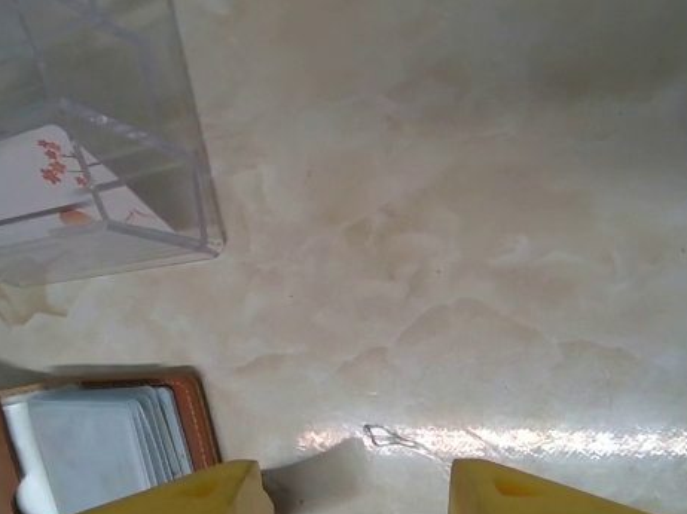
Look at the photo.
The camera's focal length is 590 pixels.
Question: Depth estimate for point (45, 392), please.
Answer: That's 23.9 centimeters.

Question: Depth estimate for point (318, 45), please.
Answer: That's 17.0 centimeters.

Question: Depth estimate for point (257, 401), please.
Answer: That's 20.6 centimeters.

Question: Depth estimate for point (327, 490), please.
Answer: That's 20.3 centimeters.

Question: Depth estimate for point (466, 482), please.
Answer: That's 8.0 centimeters.

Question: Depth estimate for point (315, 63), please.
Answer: That's 17.2 centimeters.

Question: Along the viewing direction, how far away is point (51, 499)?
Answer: 24.5 centimeters, roughly.

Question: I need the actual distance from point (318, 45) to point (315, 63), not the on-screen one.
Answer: I get 0.5 centimeters.

